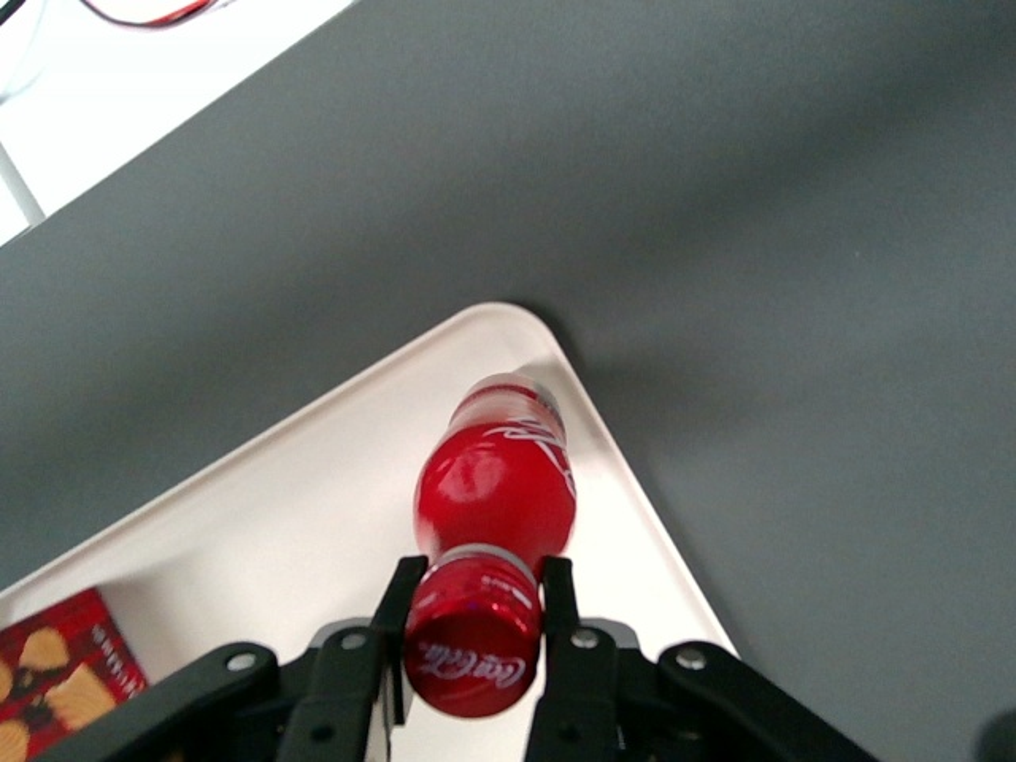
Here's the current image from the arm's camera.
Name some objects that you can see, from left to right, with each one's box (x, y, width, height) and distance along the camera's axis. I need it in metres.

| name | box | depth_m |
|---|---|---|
| white plastic tray | [0, 303, 732, 459] | 0.317 |
| red snack box | [0, 589, 148, 173] | 0.300 |
| white plastic tray | [0, 0, 352, 216] | 0.325 |

